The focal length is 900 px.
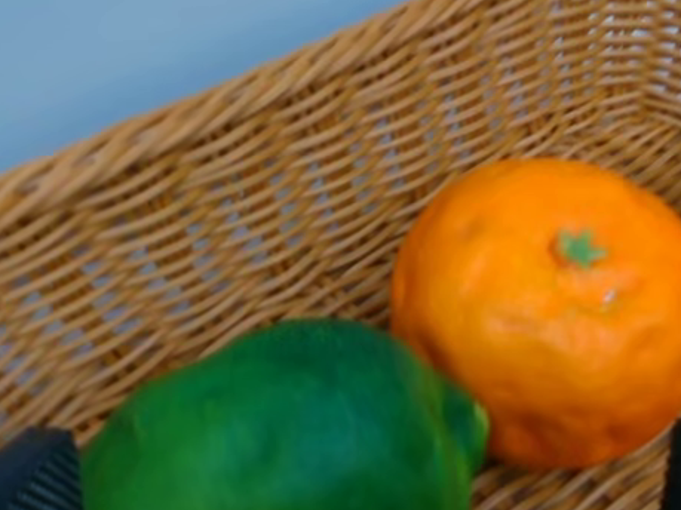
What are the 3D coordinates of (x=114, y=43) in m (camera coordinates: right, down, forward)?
(-0.066, -0.062, 0.261)

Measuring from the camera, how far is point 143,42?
267mm

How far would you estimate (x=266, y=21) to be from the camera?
11.44 inches

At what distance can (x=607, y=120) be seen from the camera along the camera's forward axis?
12.41 inches

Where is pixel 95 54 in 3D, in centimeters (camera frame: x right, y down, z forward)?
(-7.1, -5.8, 26.0)

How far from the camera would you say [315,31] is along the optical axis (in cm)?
30.7

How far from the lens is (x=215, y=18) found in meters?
0.277

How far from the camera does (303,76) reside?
23.1cm

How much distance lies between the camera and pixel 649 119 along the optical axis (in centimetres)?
31.7

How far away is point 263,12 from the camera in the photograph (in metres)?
0.287
